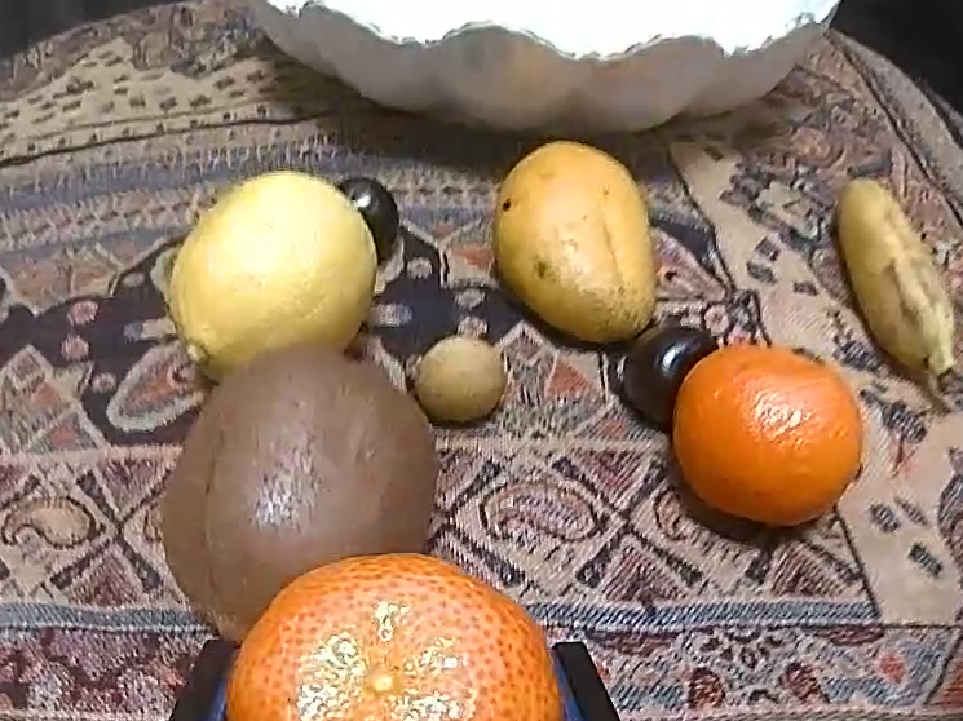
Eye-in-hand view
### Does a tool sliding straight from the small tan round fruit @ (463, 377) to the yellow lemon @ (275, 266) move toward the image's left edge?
Yes

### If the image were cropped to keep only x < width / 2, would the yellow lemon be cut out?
No

